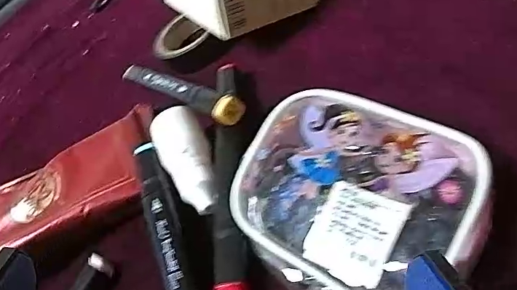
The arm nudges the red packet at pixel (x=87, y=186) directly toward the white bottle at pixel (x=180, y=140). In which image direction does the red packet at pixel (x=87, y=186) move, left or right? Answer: right
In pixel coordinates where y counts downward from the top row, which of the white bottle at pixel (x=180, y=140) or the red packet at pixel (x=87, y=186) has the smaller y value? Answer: the white bottle
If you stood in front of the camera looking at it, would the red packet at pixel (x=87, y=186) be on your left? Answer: no
